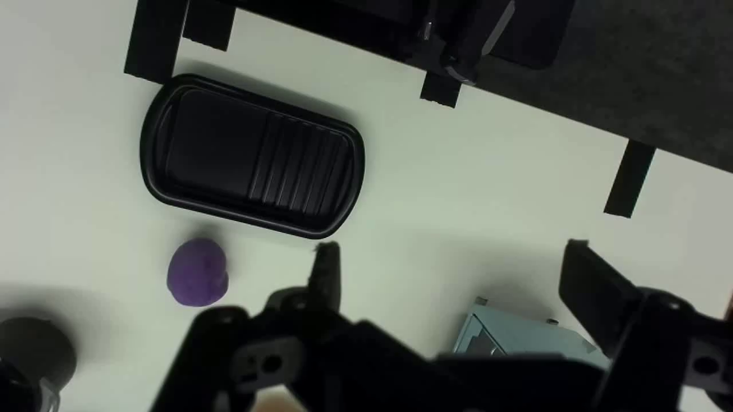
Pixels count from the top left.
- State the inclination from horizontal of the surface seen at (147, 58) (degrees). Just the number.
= 1
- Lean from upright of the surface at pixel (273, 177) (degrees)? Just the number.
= 88
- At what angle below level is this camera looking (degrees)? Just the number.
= 72
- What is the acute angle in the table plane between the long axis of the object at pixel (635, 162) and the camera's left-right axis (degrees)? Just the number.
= 77
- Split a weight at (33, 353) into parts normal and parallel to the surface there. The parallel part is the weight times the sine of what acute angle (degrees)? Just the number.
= 85
